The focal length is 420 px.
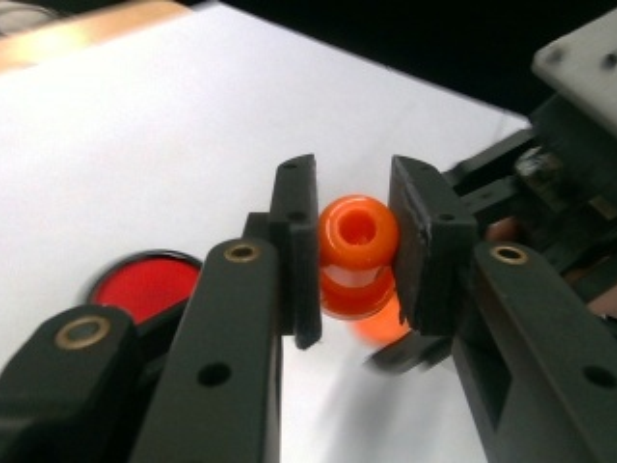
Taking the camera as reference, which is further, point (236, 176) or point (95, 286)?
point (236, 176)

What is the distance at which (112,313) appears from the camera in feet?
0.21

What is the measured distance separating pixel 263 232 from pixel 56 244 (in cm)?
20.2

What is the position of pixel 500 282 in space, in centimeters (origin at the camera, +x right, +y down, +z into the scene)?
(3.1, 0.8, 6.7)

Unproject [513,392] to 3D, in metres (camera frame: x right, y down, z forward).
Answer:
(0.030, 0.023, 0.059)

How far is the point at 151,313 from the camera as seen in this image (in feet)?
0.68

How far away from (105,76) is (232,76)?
0.11 m

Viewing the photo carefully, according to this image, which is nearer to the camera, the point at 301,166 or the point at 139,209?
the point at 301,166

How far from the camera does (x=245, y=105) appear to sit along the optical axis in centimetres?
38.0

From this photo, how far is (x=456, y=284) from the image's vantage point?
0.269ft

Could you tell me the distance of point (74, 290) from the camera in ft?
0.73

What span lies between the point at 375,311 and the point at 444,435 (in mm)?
129

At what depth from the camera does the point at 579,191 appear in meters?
0.16

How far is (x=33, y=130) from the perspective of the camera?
1.012 ft

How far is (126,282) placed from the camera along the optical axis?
21.6 cm

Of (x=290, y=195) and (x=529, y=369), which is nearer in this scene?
(x=529, y=369)

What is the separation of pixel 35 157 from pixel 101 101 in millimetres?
83

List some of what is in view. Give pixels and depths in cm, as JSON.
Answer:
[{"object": "red disc", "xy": [143, 286], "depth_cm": 21.6}]
